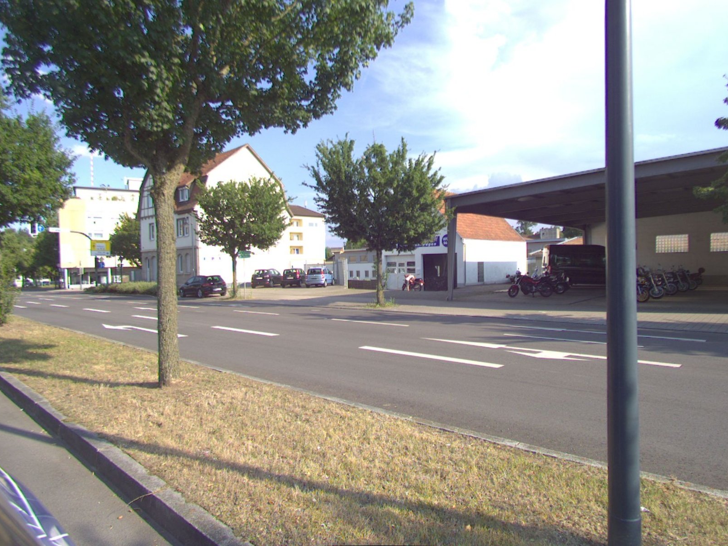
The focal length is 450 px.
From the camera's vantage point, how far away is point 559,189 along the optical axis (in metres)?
17.6

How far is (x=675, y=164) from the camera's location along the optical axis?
15.1 metres

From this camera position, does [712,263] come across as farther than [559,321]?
Yes

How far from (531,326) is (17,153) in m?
13.9

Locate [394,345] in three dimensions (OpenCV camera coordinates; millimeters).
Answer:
(628, 1448, 9297)

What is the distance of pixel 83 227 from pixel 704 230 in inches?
2972

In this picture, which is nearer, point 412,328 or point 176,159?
point 176,159

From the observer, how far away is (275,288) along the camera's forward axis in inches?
1563

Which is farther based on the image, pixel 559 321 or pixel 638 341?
pixel 559 321

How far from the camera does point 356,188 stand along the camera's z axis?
1943cm

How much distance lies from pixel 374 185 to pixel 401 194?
1156 millimetres

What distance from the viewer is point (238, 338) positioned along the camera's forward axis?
10883 millimetres

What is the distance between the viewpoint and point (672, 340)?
374 inches

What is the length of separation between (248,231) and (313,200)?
6186 millimetres

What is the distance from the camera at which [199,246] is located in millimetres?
37207

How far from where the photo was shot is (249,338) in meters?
10.8

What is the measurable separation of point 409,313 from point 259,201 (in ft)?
42.2

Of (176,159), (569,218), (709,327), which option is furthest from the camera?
(569,218)

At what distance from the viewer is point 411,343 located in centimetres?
951

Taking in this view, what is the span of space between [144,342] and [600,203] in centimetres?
2289

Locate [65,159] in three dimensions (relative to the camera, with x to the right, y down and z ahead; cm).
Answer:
(-869, -322, 1358)

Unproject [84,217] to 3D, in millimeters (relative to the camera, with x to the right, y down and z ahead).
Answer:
(-41318, -8040, 68935)

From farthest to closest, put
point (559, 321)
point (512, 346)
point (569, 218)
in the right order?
point (569, 218) → point (559, 321) → point (512, 346)
